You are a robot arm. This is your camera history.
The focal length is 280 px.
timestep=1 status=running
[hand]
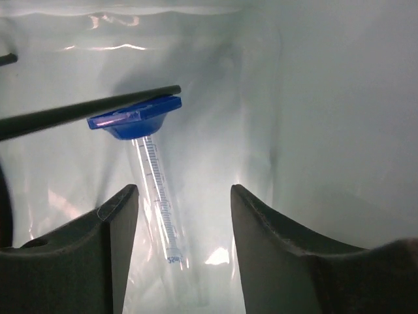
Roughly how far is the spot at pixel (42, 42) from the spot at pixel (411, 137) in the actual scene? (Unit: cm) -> 25.8
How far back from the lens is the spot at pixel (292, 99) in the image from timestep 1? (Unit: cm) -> 19.6
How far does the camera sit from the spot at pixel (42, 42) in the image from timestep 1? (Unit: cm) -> 17.9
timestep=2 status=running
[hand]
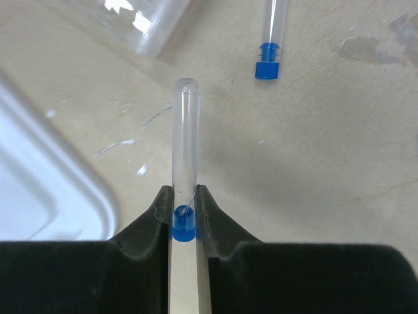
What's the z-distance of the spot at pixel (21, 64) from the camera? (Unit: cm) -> 17.0
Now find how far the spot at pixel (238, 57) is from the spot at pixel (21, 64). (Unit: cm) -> 13.5
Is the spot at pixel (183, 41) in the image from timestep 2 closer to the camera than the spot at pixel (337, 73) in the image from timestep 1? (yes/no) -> Yes
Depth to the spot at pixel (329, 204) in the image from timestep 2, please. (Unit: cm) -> 19.9
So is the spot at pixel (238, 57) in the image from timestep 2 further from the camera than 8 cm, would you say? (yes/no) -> Yes
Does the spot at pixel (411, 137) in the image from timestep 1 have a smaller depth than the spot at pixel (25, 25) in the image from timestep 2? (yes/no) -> No
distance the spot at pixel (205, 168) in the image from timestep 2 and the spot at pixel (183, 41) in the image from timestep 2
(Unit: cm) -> 8.1
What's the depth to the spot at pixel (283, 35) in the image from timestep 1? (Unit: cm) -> 18.7
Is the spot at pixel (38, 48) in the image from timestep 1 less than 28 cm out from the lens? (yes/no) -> Yes
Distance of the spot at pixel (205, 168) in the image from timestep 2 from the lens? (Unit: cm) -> 19.1
